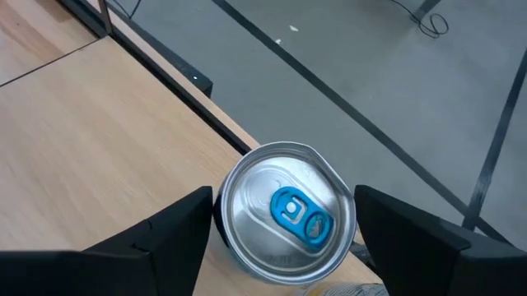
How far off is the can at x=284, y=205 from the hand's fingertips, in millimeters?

4 mm away.

